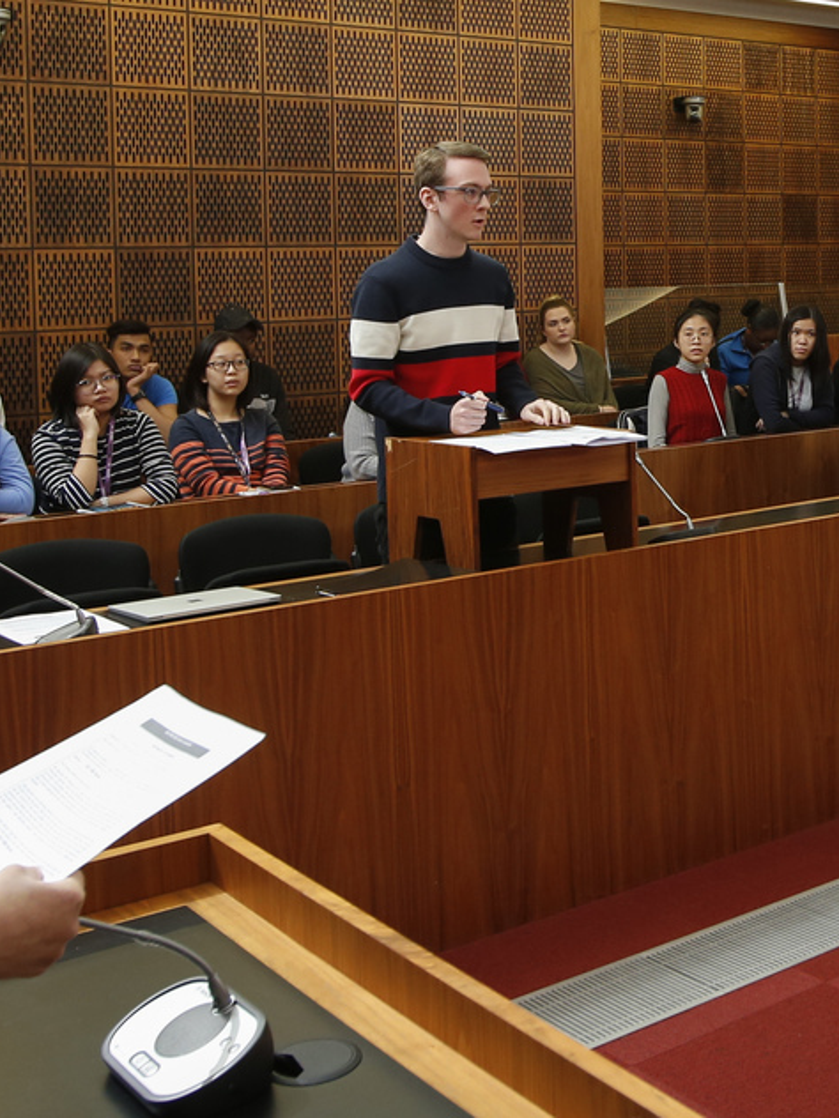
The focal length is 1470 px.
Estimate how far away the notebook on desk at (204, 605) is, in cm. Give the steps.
Edges: (109, 617), (274, 592)
Actual size ≈ 35.8 cm
Size in the image = sqrt((274 - 109)^2 + (617 - 592)^2) = 167 px
Distance = focal length * actual size / size in the image = 1470 * 35.8 / 167 = 315.1 cm
